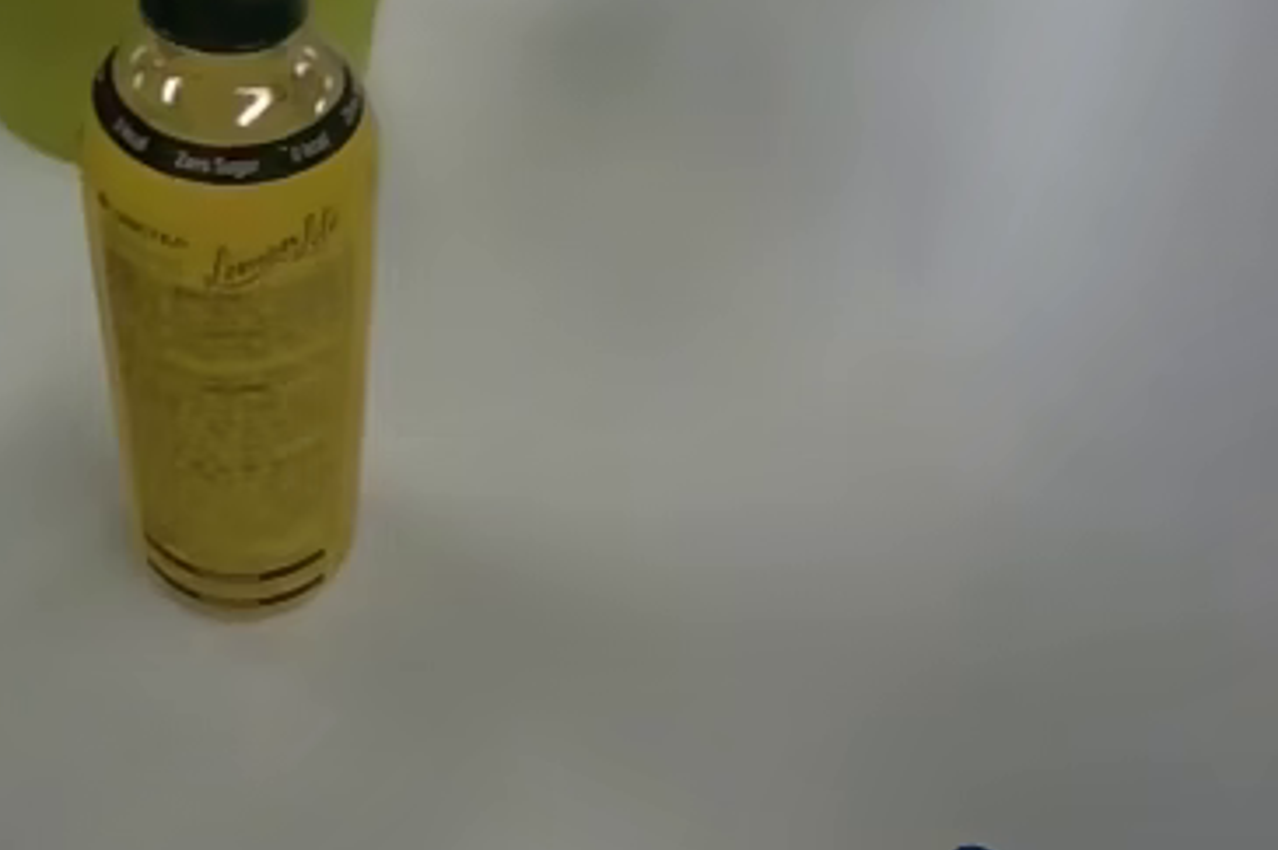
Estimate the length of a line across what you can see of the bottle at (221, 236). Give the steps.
Real size: about 5.9 cm
Endpoints: (92, 236), (372, 236)
Apparent size = 372 - 92 = 280 px
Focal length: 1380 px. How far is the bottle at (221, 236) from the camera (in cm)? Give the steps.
Distance from the camera = focal length * real size / apparent size = 1380 * 5.9 / 280 = 29.1 cm
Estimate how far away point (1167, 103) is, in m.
0.585
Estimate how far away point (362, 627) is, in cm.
39.4
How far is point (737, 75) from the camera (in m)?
0.568
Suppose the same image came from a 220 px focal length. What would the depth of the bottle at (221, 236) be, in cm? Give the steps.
Distance from the camera = focal length * real size / apparent size = 220 * 5.9 / 280 = 4.6 cm
